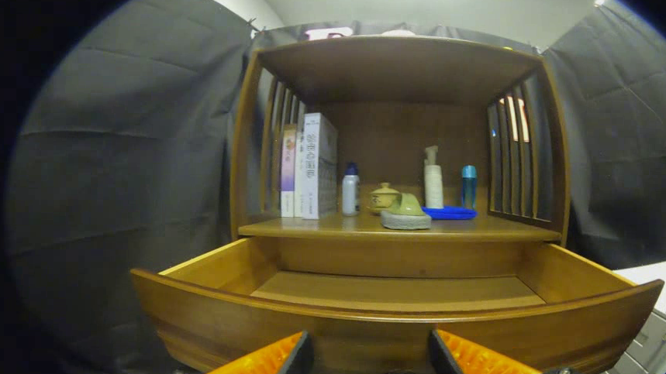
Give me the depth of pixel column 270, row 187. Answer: Approximately 530 mm.
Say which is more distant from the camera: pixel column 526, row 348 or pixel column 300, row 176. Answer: Probably pixel column 300, row 176.
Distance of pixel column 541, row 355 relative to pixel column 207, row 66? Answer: 1464 mm
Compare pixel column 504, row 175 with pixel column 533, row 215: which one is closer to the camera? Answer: I'd say pixel column 533, row 215.
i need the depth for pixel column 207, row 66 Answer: I'd estimate 1001 mm.
